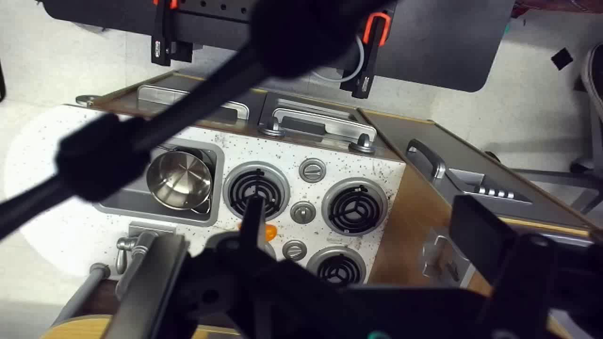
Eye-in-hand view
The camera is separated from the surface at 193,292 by 110 mm.
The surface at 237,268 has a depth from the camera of 102 mm.
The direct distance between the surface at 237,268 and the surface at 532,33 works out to 1369 mm.
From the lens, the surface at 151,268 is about 99 mm away.
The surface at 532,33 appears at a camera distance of 1128 mm.
